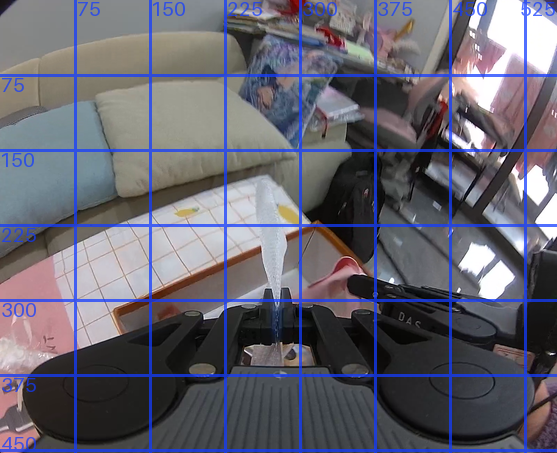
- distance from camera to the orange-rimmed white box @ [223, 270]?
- 29.8 centimeters.
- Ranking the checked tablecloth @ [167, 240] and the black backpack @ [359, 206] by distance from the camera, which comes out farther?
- The black backpack.
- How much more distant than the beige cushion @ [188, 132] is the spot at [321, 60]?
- 13.4 centimeters.
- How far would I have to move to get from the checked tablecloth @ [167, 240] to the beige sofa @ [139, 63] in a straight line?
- 88.4 centimeters.
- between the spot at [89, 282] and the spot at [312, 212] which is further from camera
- The spot at [312, 212].
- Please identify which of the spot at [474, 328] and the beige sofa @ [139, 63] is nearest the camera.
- The spot at [474, 328].
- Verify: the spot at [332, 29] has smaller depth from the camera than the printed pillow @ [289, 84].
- No.
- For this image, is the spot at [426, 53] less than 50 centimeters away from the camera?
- No.
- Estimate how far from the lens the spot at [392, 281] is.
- 104.9 centimeters.
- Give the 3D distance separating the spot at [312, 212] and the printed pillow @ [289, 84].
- 49.5 centimeters.
